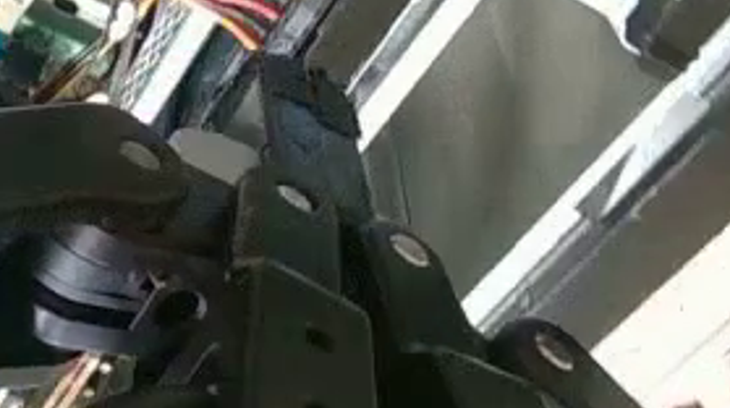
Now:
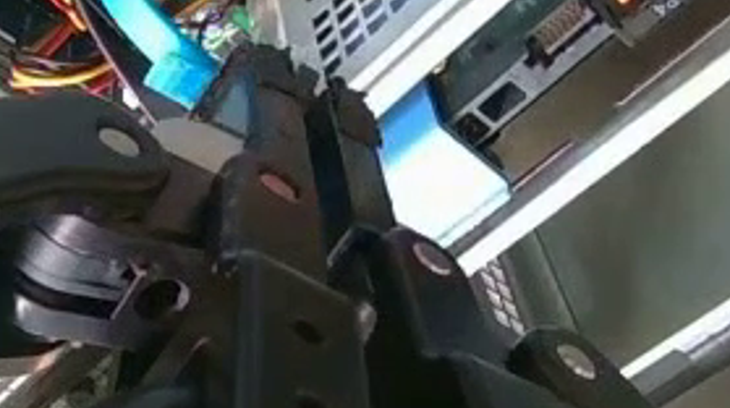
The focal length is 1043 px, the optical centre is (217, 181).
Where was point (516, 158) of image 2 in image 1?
hidden
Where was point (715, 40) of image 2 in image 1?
[377, 68]
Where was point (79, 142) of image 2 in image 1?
on the gripper
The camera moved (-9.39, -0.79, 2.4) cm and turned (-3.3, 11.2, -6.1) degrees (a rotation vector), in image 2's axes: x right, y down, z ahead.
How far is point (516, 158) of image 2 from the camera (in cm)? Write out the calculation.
Match in image 1: hidden, so can't triangulate
Depth ~ 19.6 cm
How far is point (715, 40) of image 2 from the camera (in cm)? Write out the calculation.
Match in image 1: (377, 68)
Lens distortion: small
With the camera's turn undone = (377, 68) rotated by (3.3, -11.2, 6.1) degrees = (187, 15)
Shift in x = 187 - 715 = -528 px
Pixels from centre = 187 - 217 = -30 px
Depth = (focal length * move right - pixels from centre * move ahead) / shift = (1043 * (-9.39) - (-30) * 2.4) / (-528) = (-9793.77 - (-72)) / (-528) = -9721.77 / (-528) = 18.4 cm
